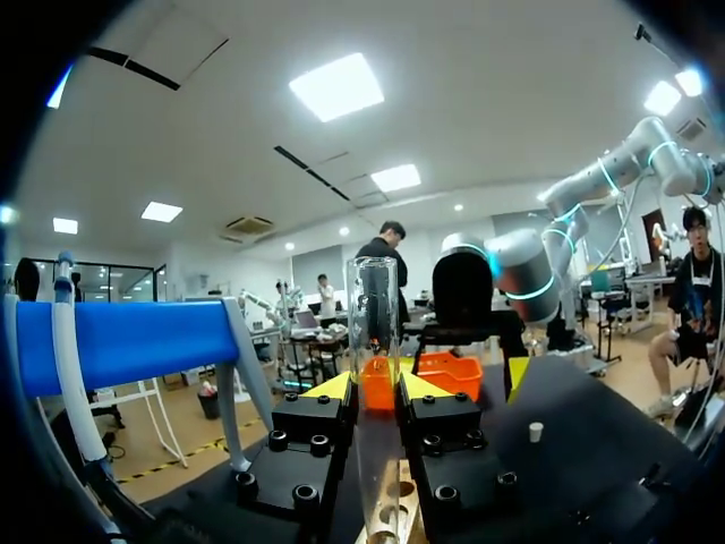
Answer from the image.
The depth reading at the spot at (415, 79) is 1.40 m.
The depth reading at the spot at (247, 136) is 1.72 m.
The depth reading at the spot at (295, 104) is 1.51 m.
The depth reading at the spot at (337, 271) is 5.85 m.
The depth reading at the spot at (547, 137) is 2.01 m.
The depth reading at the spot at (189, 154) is 1.62 m.
